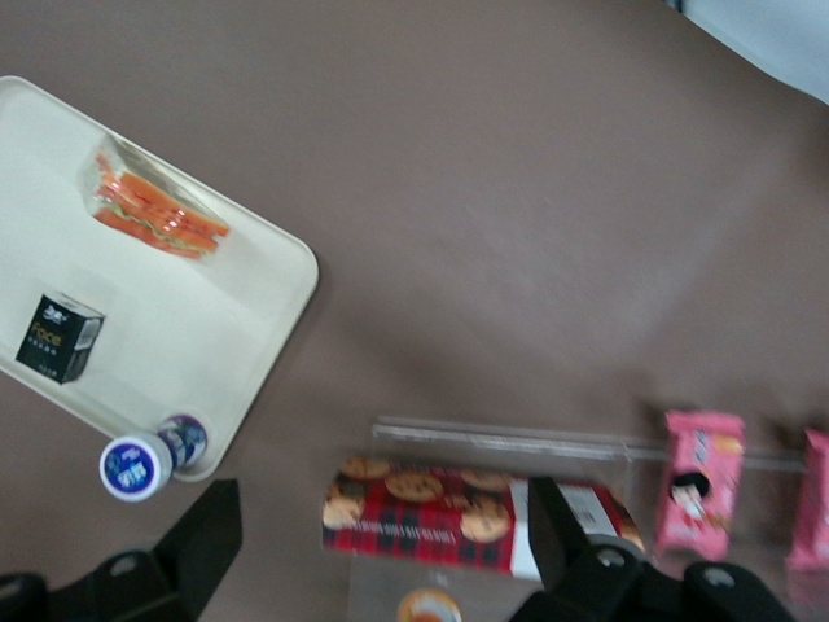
- How far past the fingertips, in the pointing direction, is the tray seen at (194,333) (centimeters)?
- 33.7 centimetres
- Is the tray seen at (194,333) to the gripper's left or to its right?
- left
